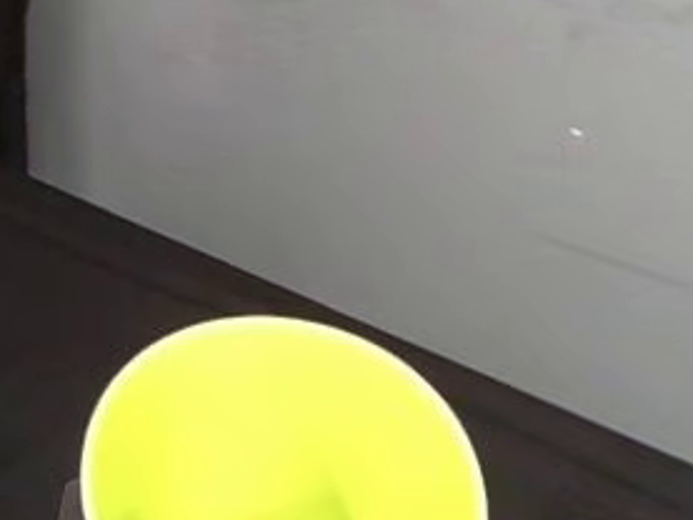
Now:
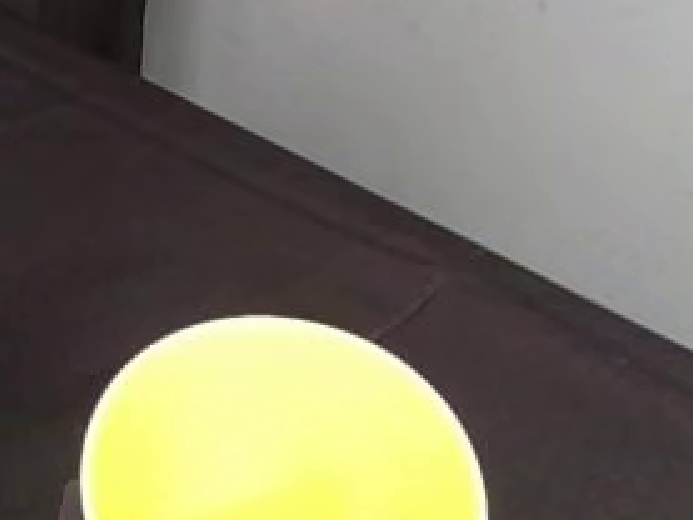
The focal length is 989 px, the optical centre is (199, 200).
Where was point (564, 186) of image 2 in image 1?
[426, 237]
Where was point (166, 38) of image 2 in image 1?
[56, 123]
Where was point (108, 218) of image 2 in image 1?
out of view
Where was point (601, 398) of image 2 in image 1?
hidden
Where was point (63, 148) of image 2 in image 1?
out of view
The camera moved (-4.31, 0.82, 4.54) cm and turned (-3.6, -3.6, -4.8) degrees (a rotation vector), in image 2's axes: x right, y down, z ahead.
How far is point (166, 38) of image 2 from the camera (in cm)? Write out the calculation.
Match in image 1: (56, 123)
Lens distortion: small
With the camera's turn undone = (56, 123) rotated by (3.6, 3.6, 4.8) degrees = (128, 52)
Shift in x = 128 − 166 = -38 px
Pixels from centre = 128 − 199 = -71 px
Depth = (focal length × move right − pixels from centre × move ahead) / shift = (989 × (-4.31) − (-71) × 4.54) / (-38) = (-4262.59 − (-322.34)) / (-38) = -3940.25 / (-38) = 103.7 cm
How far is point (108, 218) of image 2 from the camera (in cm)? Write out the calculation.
Match in image 1: out of view, so can't triangulate
Depth by eye ≈ 50.2 cm
